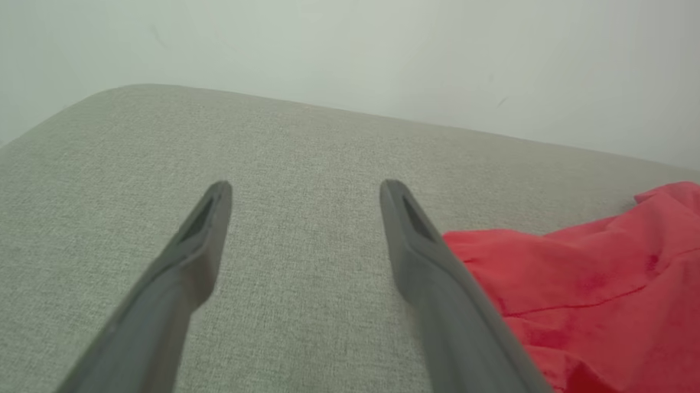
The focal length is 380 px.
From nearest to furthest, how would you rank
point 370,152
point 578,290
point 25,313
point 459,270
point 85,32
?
1. point 459,270
2. point 25,313
3. point 578,290
4. point 370,152
5. point 85,32

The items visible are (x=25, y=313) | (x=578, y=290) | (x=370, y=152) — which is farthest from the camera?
(x=370, y=152)

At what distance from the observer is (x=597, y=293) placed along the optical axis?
8.63 inches

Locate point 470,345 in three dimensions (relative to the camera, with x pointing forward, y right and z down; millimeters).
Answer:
(69, 21, 26)

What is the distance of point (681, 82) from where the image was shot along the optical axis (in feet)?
2.05

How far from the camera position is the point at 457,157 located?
1.274 feet

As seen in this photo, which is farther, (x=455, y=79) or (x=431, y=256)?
(x=455, y=79)

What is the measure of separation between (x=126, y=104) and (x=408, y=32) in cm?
41.6

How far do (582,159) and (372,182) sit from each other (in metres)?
0.28

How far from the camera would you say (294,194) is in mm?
288

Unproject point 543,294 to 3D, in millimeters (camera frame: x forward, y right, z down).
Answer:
(204, 99, 51)

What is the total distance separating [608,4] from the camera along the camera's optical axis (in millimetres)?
561

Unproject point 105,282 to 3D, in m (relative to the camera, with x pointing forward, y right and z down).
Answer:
(0.198, -0.141, 0.050)

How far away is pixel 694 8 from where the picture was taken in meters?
0.56

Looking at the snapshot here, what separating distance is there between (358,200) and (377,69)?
0.37 metres

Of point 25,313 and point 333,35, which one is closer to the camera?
point 25,313

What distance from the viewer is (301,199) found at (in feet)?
0.93

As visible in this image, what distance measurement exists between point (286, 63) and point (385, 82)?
0.540 ft

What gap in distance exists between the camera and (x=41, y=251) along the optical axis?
205 mm

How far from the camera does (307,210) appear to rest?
0.27 m

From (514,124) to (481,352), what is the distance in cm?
66.0

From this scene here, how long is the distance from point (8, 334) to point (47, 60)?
2.017ft

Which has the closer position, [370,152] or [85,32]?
[370,152]
